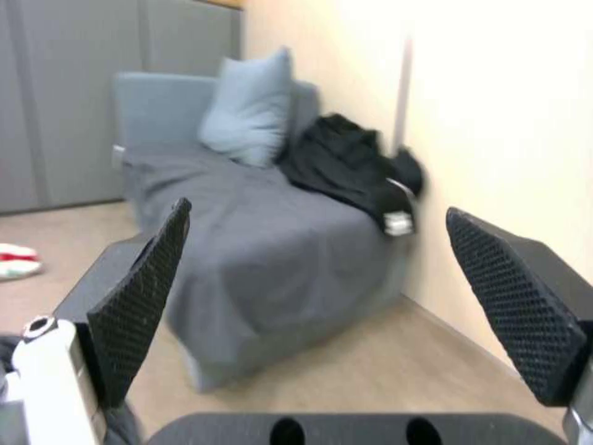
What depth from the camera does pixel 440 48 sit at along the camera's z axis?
0.90 metres

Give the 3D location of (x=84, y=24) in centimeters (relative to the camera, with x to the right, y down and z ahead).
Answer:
(-110.3, -76.9, 153.7)

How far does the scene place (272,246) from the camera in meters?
0.67

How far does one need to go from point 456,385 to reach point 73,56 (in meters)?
1.99

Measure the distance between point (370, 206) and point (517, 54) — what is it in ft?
1.48

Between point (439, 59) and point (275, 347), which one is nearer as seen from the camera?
point (275, 347)

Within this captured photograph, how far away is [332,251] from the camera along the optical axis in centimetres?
75.5

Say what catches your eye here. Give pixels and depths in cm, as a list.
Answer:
- red-and-white cup (17,261): 106.4 cm

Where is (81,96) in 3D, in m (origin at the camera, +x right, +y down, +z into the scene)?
(-1.156, -0.510, 1.594)

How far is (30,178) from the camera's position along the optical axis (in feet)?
5.10

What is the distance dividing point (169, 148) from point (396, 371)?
1.24m

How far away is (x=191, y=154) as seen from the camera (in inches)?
53.55

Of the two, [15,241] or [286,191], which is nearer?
[286,191]

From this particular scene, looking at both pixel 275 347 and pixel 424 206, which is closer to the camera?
pixel 275 347

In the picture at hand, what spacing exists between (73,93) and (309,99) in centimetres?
126.1

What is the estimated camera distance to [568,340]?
0.07 m

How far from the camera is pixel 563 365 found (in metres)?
0.07

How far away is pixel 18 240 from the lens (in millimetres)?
1301
